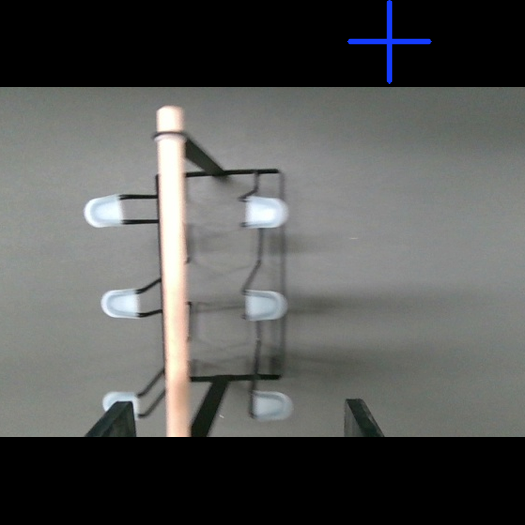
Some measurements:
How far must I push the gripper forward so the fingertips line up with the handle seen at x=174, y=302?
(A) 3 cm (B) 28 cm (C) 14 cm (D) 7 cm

D

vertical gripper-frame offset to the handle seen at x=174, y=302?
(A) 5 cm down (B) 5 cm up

B

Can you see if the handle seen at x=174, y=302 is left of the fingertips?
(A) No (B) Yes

B

